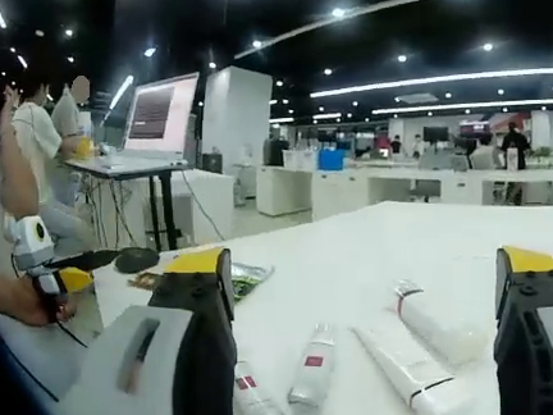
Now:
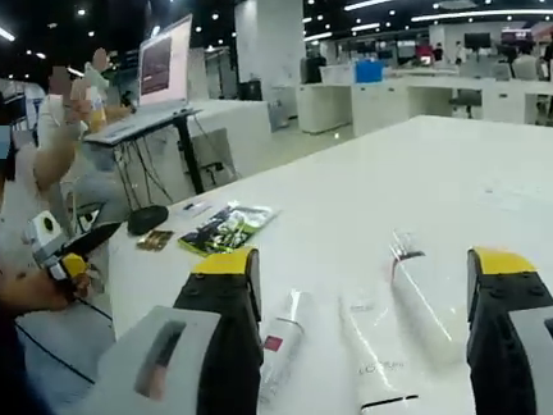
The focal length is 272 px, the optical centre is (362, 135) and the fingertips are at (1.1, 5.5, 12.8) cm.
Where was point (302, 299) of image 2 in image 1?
[330, 326]
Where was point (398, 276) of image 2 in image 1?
[405, 307]
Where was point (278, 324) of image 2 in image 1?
[315, 347]
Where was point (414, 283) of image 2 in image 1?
[422, 307]
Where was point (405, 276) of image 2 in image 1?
[411, 306]
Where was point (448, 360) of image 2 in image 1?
[464, 360]
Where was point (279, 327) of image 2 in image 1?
[317, 348]
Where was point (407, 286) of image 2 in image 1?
[414, 312]
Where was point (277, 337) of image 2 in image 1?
[317, 356]
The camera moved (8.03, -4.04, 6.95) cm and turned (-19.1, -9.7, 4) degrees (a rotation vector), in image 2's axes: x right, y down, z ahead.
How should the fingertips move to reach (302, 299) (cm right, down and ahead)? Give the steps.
Match in image 1: (330, 326)
Lens distortion: too large to triangulate
Depth by eye: about 22.5 cm
Right of the camera: about -5.8 cm
Down from the camera: about 16.0 cm
Offset = (right, down, depth) - fingertips = (-5.8, 16.0, 22.5) - (1.1, 5.5, 12.8) = (-6.9, 10.5, 9.7) cm
Between the fingers? no
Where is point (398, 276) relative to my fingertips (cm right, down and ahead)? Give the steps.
Match in image 1: (405, 307)
Lens distortion: too large to triangulate
Depth by eye: about 24.6 cm
Right of the camera: about 3.7 cm
Down from the camera: about 14.3 cm
Offset = (right, down, depth) - fingertips = (3.7, 14.3, 24.6) - (1.1, 5.5, 12.8) = (2.6, 8.8, 11.8) cm
Between the fingers? no
